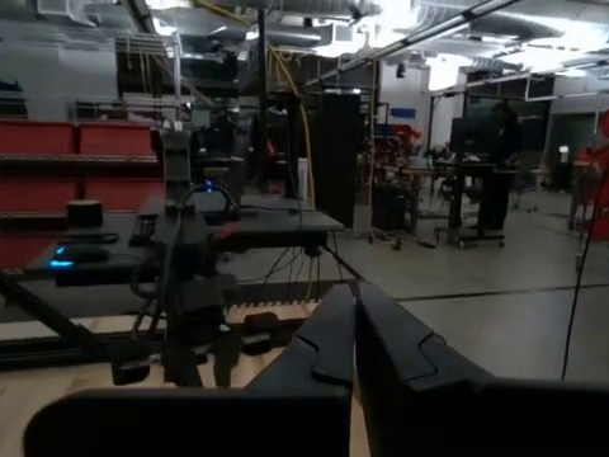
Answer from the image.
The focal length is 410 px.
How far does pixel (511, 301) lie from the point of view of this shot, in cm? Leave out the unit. 313
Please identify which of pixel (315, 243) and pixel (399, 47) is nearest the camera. pixel (315, 243)
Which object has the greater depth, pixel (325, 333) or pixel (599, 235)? pixel (599, 235)
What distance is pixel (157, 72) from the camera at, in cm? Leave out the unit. 406
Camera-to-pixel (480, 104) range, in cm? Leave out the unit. 516
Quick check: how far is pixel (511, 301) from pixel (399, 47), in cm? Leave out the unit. 326
